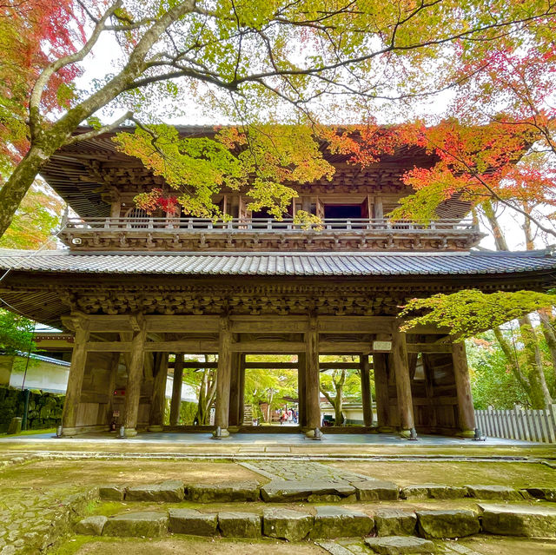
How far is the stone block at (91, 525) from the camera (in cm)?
351.2
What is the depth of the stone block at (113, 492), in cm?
433.2
